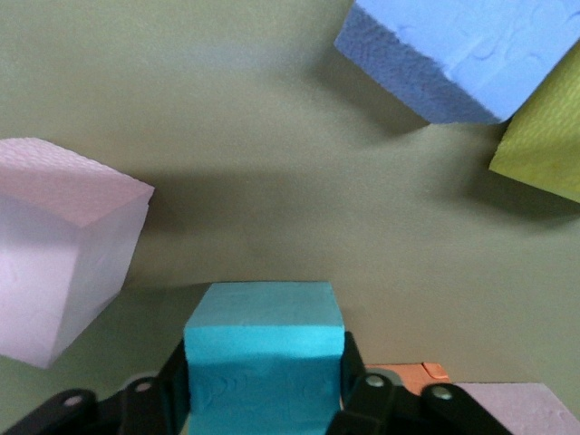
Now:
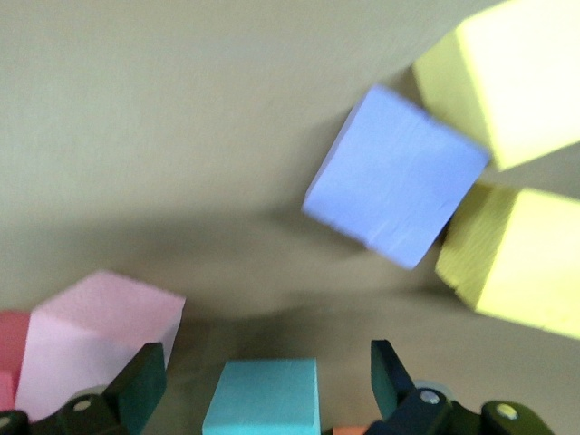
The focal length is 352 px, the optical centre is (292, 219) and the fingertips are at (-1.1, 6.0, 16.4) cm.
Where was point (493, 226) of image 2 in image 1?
out of view
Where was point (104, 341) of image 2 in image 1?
[25, 207]
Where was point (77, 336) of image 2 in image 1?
out of view
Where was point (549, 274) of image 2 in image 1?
out of view
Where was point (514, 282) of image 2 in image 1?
out of view
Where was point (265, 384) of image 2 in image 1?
[269, 296]
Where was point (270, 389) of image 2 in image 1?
[276, 299]
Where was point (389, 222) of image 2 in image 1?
[483, 39]
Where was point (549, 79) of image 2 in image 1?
out of view
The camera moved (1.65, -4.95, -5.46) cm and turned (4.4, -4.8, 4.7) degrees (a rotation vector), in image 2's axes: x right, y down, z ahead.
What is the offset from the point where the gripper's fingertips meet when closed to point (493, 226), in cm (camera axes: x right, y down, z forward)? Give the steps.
In image 1: out of view, so can't triangulate
Depth by eye ≈ 16.1 cm
Right of the camera = (x - centre x) * depth / focal length = (493 - 292) * 16.1 / 352 = 9.2 cm
Down from the camera = (y - centre y) * depth / focal length = (226 - 219) * 16.1 / 352 = 0.3 cm
From the fingertips = (right, down, depth) - fingertips = (9.2, 0.3, 16.1) - (-1.1, 6.0, 16.4) = (10.3, -5.7, -0.3) cm
Between the fingers? no
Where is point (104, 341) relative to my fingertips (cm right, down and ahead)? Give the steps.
In image 1: (25, 207)
Lens distortion: small
Corrected for the turn = (25, 207) rotated by (-4.4, 4.8, -4.7) degrees = (69, 254)
Disparity in y = 254 - 341 = -87 px
Pixels from centre = 254 - 219 = 35 px
Depth = (focal length * move down - pixels from centre * move ahead) / disparity = (352 * (-4.95) - 35 * (-5.46)) / (-87) = (-1742.4 - (-191.1)) / (-87) = -1551.3 / (-87) = 17.8 cm
Right of the camera ≈ -9.6 cm
Down from the camera ≈ 6.3 cm
From the fingertips = (right, down, depth) - fingertips = (-9.6, 6.3, 17.8) - (-1.1, 6.0, 16.4) = (-8.5, 0.3, 1.4) cm
Between the fingers? no
